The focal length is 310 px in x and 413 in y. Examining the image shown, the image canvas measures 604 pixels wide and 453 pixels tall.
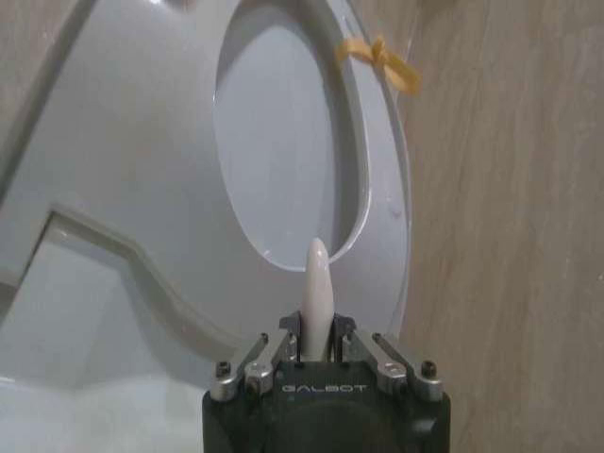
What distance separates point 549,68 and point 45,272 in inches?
34.36

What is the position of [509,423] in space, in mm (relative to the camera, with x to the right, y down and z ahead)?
(335, 232, 494)

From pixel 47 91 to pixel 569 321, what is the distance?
672 mm

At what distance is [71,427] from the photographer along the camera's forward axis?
0.675ft

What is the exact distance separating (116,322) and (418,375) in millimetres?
224

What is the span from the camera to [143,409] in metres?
0.24

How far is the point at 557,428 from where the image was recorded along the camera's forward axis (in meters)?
0.45

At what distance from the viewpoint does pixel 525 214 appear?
58.1 cm

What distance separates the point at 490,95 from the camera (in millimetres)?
729

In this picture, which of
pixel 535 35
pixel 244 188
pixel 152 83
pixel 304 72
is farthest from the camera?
pixel 535 35

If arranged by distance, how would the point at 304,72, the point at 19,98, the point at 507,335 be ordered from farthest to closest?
1. the point at 507,335
2. the point at 304,72
3. the point at 19,98

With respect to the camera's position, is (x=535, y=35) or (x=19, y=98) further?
(x=535, y=35)

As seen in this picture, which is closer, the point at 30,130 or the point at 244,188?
the point at 30,130

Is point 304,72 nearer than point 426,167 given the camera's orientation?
Yes

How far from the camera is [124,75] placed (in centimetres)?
20.8

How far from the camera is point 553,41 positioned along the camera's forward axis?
0.66 m

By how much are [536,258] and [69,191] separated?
2.195 ft

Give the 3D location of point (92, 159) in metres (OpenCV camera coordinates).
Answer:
(-0.143, -0.037, 0.206)

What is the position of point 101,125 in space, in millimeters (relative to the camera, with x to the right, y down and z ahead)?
(-135, -55, 204)

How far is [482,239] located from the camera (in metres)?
0.62

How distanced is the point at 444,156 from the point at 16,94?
0.79 meters

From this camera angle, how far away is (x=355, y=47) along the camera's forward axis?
43.5 centimetres

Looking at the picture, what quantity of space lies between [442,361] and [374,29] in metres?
0.72
